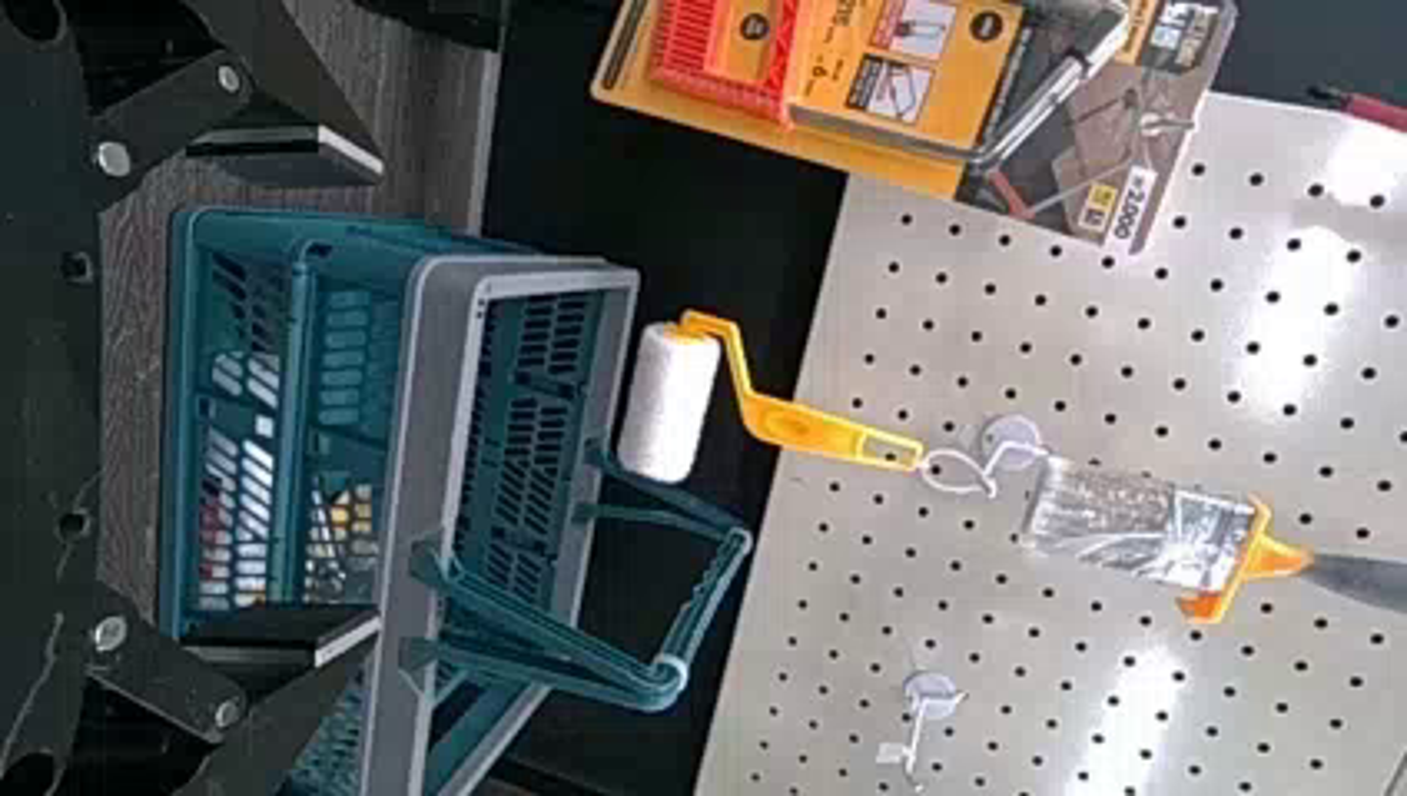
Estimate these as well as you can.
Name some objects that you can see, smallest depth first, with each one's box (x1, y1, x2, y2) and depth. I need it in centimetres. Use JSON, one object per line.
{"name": "teal plastic basket", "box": [159, 209, 750, 796], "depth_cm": 29.8}
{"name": "orange paint tool package", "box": [591, 0, 1234, 252], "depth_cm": 32.8}
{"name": "yellow paint roller", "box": [617, 312, 923, 484], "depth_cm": 37.4}
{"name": "white pegboard", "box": [700, 96, 1407, 796], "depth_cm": 39.8}
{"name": "white hook", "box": [919, 415, 1052, 501], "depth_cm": 43.3}
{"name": "white hook", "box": [876, 670, 966, 793], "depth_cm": 47.3}

